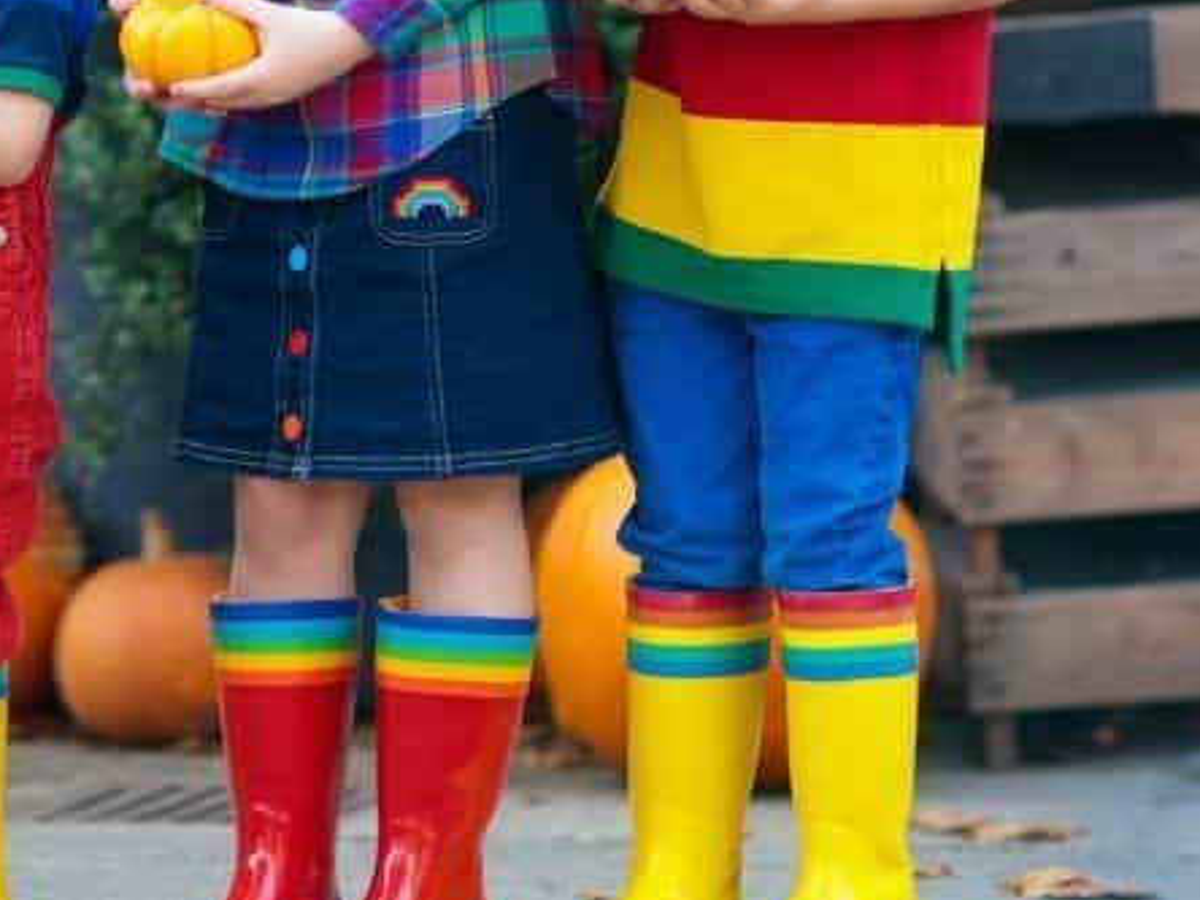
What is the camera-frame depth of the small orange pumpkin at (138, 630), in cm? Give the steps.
Edges: (148, 511), (148, 748)
True size across the line of sight ≈ 28.9 cm
Size in the image = 748 - 511 = 237 px
Focal length ≈ 7940 px
Depth = focal length * true size / size in the image = 7940 * 28.9 / 237 = 968.2 cm
